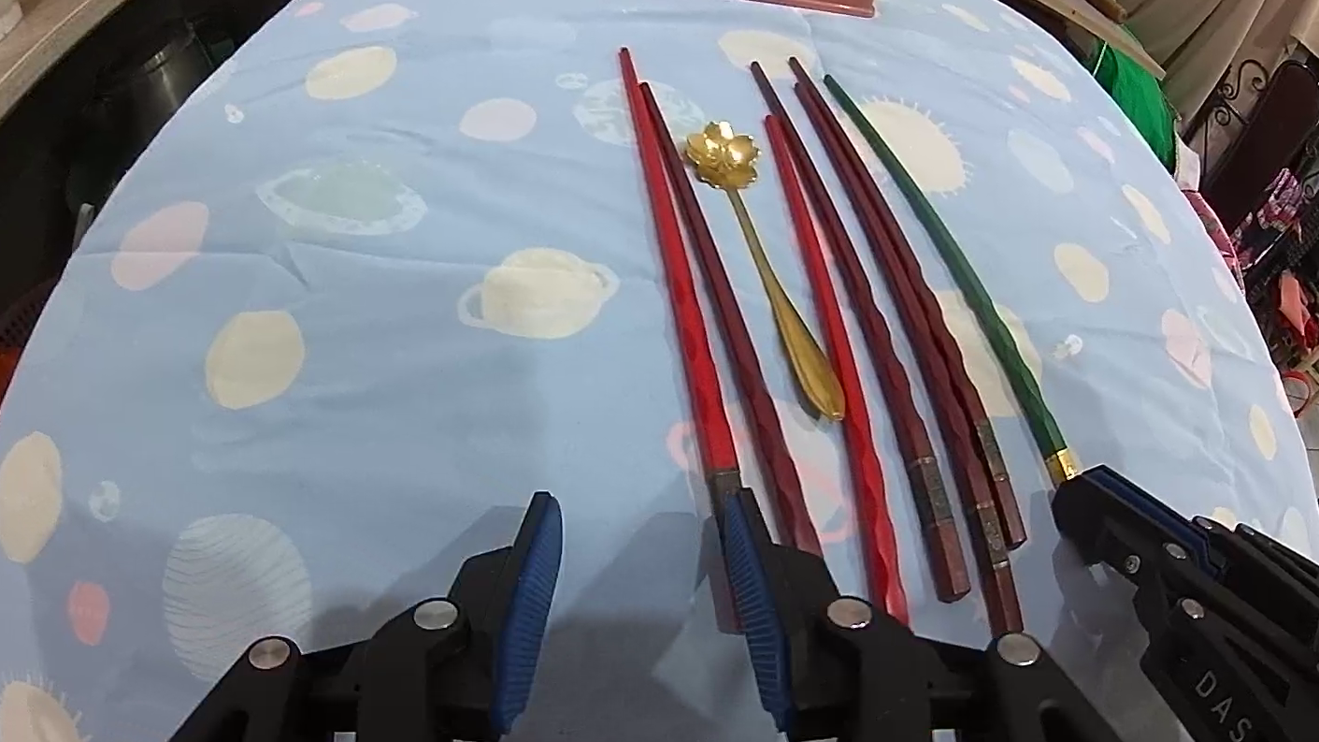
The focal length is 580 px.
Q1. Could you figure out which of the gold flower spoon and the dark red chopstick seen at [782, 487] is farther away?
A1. The gold flower spoon, it's more distant.

